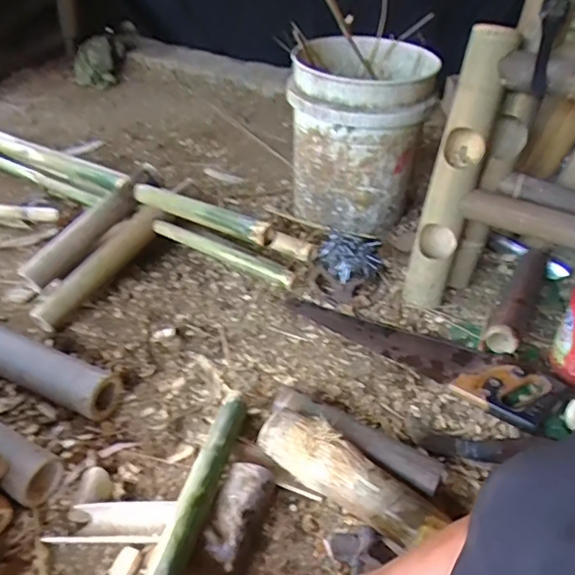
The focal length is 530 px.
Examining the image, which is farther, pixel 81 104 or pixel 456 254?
pixel 81 104

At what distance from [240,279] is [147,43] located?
145.3 centimetres

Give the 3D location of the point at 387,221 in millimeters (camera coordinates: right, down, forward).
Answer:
(218, -145, 1155)

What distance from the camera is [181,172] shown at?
1466 mm

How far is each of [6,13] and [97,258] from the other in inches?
57.62

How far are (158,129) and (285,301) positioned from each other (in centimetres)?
85.7

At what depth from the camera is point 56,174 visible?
4.157 feet

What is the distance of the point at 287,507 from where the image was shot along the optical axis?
0.740 metres

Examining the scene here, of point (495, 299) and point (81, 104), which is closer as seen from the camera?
point (495, 299)

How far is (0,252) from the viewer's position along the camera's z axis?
118.2 cm

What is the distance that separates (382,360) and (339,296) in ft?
0.559

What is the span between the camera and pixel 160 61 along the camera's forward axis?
6.597 ft

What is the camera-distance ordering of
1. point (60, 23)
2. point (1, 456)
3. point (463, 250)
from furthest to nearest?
point (60, 23) > point (463, 250) > point (1, 456)

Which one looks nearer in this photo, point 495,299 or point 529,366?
point 529,366

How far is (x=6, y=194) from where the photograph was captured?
1.397m

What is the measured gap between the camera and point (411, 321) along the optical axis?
1010 mm

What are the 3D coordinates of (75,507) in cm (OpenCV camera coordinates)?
(-28.8, 29.9, 71.7)

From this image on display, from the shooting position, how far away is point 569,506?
8.73 inches

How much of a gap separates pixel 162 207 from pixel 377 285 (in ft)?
1.503

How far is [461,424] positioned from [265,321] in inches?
15.68

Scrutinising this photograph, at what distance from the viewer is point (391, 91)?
96.7 centimetres

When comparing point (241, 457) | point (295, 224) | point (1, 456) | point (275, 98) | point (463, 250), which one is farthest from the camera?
point (275, 98)

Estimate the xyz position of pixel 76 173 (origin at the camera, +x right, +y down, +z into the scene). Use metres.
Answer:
(-0.478, -0.258, 1.192)
